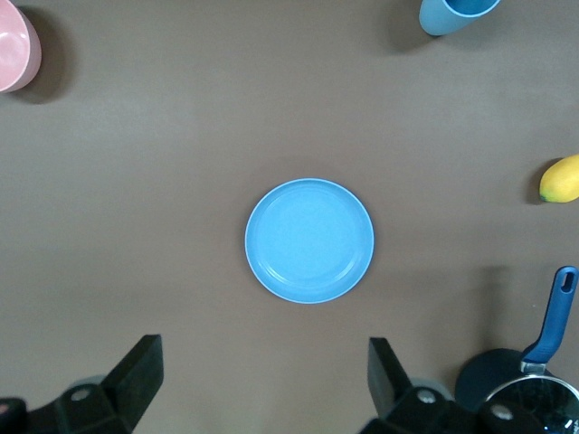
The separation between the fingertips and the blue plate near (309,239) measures 15.6 inches.
